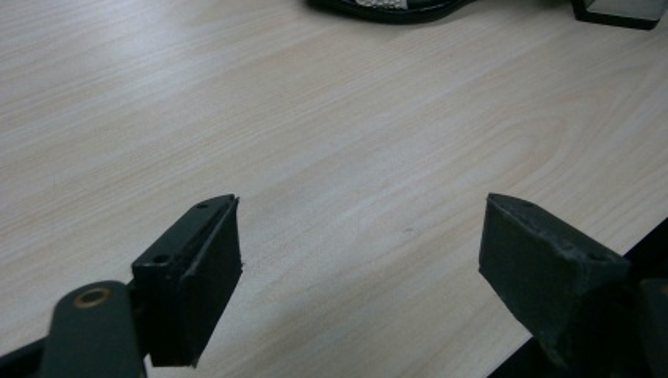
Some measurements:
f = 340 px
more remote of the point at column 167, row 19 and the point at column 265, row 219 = The point at column 167, row 19.
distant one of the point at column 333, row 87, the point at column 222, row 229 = The point at column 333, row 87.
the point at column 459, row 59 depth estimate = 20.5 cm.
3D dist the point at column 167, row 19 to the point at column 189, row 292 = 20.9 cm.
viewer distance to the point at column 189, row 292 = 6.7 cm.
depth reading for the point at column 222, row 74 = 19.2 cm.
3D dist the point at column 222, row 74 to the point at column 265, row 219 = 9.4 cm.
